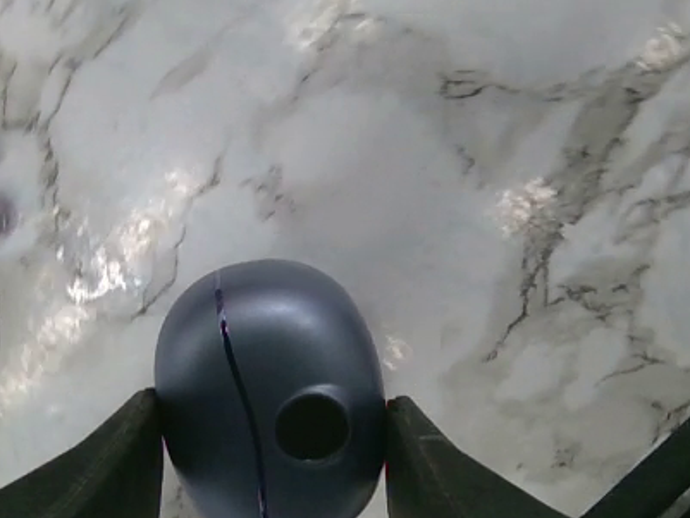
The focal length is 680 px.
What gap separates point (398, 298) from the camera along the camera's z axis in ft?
0.662

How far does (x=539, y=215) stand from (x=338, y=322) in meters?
0.094

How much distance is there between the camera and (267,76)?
0.192m

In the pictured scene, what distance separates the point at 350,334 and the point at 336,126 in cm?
8.1

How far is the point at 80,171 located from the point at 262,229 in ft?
0.179

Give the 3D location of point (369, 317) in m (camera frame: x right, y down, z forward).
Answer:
(0.007, 0.018, 0.202)

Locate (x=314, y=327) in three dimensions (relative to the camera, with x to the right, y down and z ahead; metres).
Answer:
(-0.006, 0.013, 0.128)

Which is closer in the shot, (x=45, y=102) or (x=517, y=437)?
(x=45, y=102)

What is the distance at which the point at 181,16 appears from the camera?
0.189m

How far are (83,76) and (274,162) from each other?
58 mm

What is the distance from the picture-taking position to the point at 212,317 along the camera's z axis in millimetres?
126

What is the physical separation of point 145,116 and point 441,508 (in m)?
0.146

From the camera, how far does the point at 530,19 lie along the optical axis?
7.70 inches

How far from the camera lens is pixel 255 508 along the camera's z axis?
0.431 feet

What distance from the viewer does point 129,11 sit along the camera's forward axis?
0.188m

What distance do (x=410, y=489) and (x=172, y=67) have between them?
13.7 cm

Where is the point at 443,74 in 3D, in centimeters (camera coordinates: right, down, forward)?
(2.7, -5.1, 19.5)

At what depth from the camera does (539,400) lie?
0.208m

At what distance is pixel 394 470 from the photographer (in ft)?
0.401

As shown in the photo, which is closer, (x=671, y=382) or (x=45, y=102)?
(x=45, y=102)
